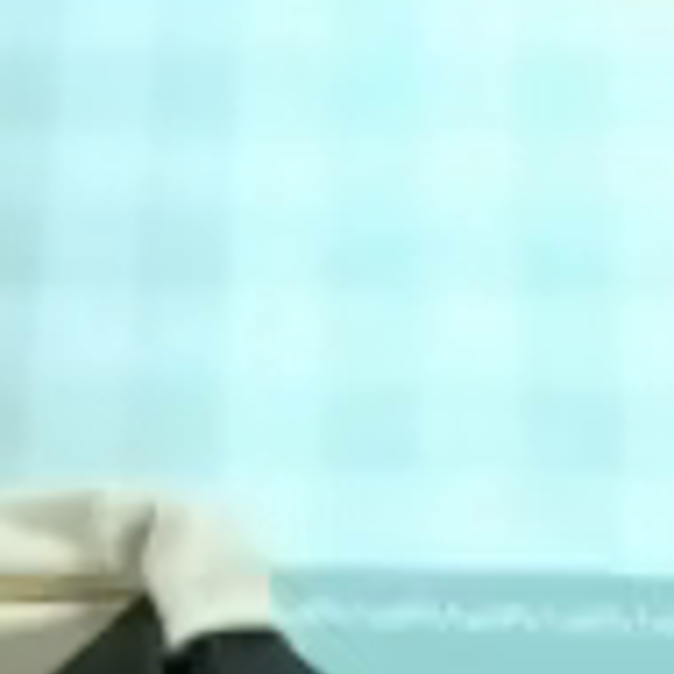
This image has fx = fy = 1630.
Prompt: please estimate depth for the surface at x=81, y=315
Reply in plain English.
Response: The estimated depth of the surface at x=81, y=315 from the camera is 67.0cm.

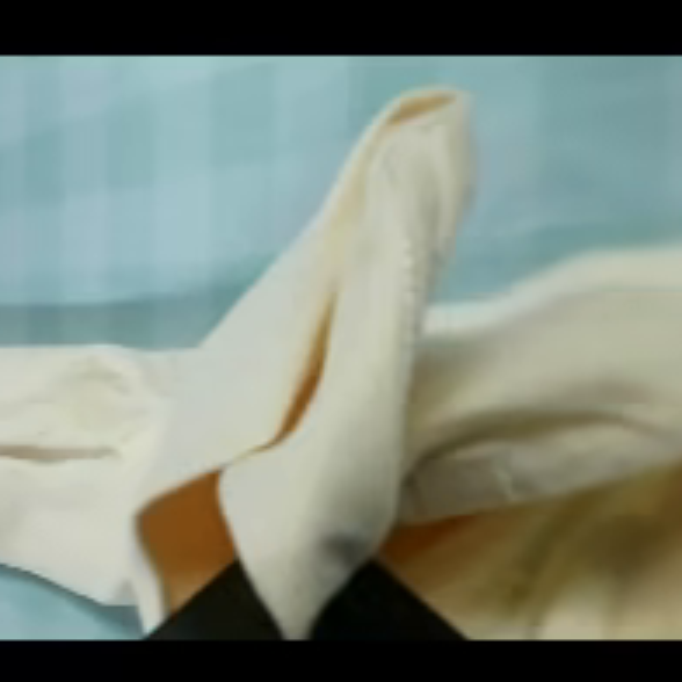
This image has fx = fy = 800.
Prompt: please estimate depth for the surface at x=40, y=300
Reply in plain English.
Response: The estimated depth of the surface at x=40, y=300 from the camera is 45.2cm.

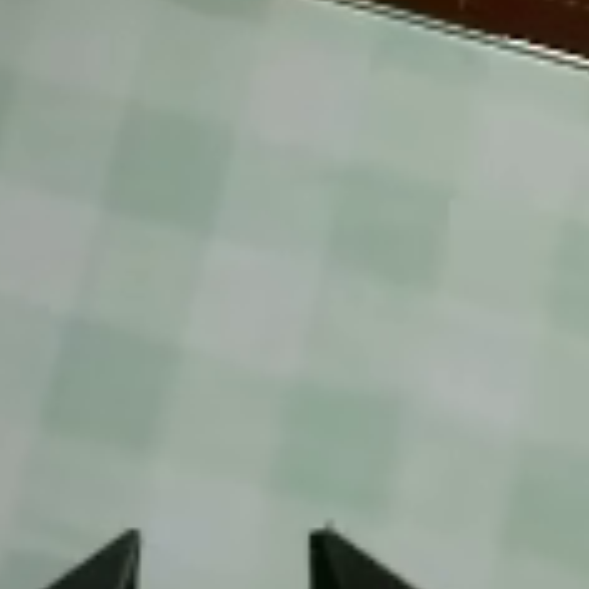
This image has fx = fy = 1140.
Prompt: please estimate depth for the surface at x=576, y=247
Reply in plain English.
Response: The estimated depth of the surface at x=576, y=247 from the camera is 41.0cm.

